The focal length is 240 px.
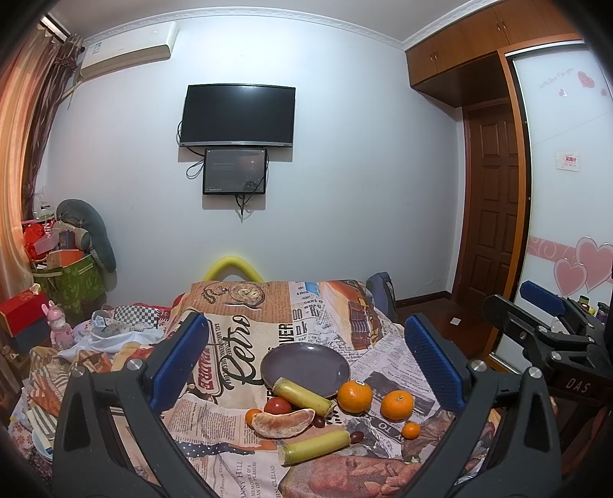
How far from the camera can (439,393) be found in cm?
7.2

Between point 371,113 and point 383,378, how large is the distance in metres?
1.788

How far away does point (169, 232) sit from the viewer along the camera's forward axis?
53.89 inches

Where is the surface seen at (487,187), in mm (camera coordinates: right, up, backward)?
(1651, 541, -1649)

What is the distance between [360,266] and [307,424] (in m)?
1.574

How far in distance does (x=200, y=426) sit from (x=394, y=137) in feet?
6.701

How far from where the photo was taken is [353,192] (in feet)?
5.506

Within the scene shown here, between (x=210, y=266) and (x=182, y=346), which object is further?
(x=210, y=266)

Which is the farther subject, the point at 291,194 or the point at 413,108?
the point at 413,108

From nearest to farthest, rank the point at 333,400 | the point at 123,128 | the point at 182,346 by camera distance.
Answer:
the point at 182,346 < the point at 333,400 < the point at 123,128

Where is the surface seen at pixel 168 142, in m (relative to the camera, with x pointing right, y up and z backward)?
(-0.917, 0.688, -1.243)

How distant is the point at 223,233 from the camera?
4.855ft

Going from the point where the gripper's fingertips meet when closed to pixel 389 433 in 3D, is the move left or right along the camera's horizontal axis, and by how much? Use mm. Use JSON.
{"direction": "right", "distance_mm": 144}

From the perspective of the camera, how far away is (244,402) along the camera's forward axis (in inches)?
14.48

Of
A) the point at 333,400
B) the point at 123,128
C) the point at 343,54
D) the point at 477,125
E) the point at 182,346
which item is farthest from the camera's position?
the point at 477,125

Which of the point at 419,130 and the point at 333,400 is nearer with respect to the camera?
the point at 333,400

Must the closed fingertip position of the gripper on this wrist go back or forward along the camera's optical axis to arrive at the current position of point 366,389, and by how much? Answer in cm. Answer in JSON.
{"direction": "forward", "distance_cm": 23.8}

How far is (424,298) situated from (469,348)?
830 millimetres

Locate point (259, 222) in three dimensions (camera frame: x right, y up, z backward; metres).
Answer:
(-0.313, 0.162, -1.535)

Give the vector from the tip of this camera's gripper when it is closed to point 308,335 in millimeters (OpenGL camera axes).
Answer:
(3, -214, -501)

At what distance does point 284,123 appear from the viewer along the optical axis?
1.375 meters

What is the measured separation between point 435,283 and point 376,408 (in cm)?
214.1

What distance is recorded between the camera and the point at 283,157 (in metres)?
1.487

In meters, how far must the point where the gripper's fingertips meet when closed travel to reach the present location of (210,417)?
0.361

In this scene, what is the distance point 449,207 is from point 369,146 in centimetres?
106.7

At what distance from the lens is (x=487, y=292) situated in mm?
1678

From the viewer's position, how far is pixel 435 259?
2069 mm
